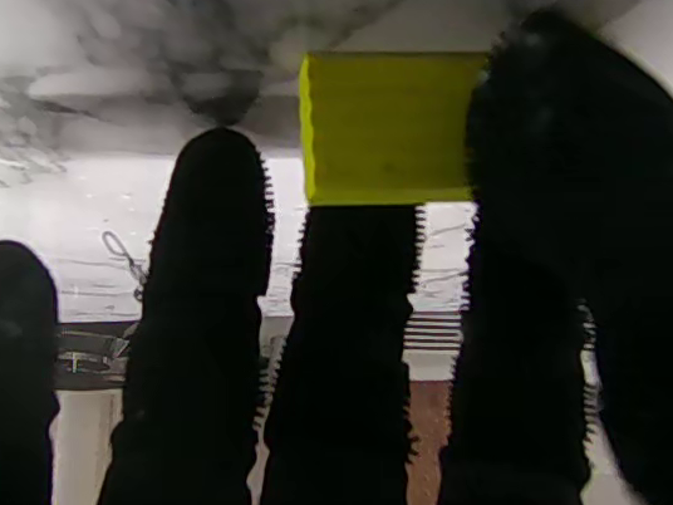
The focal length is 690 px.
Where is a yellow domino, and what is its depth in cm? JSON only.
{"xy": [381, 97], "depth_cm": 9.0}
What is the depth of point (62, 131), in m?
0.117
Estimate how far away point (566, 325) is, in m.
0.102
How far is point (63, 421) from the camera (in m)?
0.582
